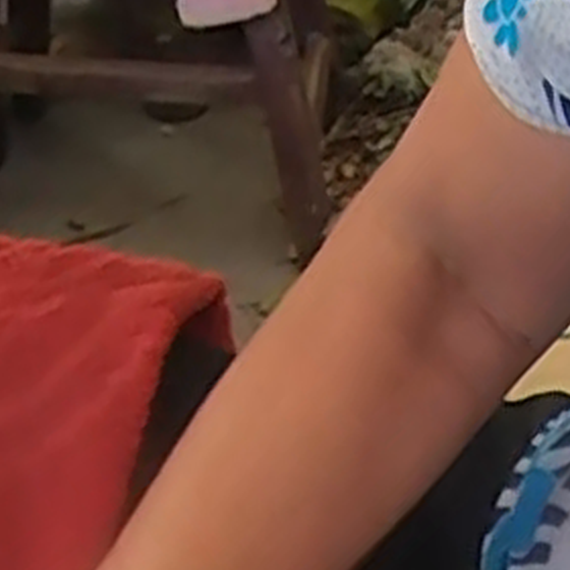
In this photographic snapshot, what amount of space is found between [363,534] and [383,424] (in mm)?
33

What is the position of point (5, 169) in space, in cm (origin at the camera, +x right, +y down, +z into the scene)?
(-26.4, -10.9, 110.8)

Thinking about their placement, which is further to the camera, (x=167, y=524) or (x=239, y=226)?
(x=239, y=226)

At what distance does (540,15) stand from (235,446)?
0.494 feet

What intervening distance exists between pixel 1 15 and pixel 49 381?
71.0cm

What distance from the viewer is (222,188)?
1.180m

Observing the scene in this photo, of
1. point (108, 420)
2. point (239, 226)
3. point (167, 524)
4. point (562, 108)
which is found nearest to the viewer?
point (562, 108)

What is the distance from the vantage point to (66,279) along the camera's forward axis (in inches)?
16.79

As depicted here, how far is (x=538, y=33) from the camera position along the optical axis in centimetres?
29.2

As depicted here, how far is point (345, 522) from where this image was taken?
0.345 m

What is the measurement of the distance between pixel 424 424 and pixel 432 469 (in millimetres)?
16

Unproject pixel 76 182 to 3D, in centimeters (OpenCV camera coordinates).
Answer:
(-20.9, -10.4, 117.8)

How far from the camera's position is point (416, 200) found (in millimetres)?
346

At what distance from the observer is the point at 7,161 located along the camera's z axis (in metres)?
1.109

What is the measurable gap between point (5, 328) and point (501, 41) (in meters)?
0.197

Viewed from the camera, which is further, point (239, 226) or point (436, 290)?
point (239, 226)

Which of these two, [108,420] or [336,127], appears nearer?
[108,420]

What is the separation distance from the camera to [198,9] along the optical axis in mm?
841

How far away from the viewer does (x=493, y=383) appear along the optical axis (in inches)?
14.52

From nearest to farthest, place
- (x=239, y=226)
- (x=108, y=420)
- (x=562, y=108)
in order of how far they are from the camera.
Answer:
(x=562, y=108)
(x=108, y=420)
(x=239, y=226)

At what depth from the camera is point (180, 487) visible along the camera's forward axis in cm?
35.0

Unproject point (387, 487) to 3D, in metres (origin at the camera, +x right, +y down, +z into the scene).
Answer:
(0.031, 0.061, 0.352)

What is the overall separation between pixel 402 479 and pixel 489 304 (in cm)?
6.0
